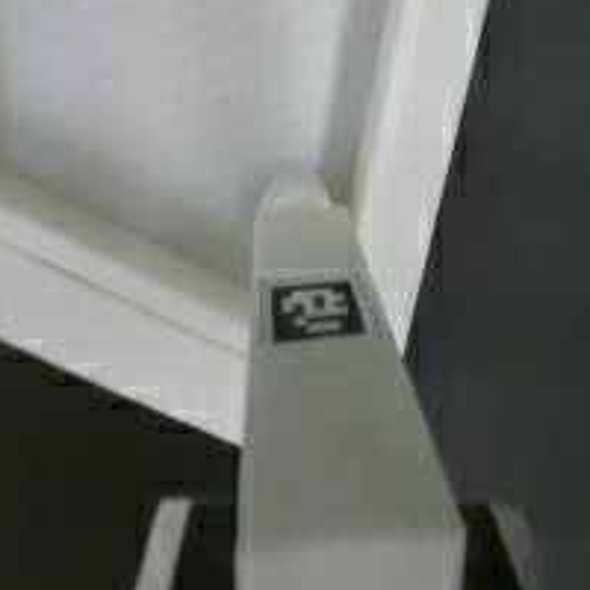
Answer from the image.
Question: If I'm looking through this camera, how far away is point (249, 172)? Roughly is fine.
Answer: Around 19 cm

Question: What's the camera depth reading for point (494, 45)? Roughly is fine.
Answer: Around 19 cm

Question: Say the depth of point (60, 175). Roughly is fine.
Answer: Around 19 cm

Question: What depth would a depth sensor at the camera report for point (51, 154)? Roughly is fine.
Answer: Around 19 cm

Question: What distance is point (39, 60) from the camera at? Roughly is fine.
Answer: Around 18 cm

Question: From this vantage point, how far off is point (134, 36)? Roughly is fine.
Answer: Around 18 cm

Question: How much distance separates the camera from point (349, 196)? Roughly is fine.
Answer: Around 20 cm

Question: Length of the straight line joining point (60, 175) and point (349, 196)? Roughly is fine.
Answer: Around 12 cm

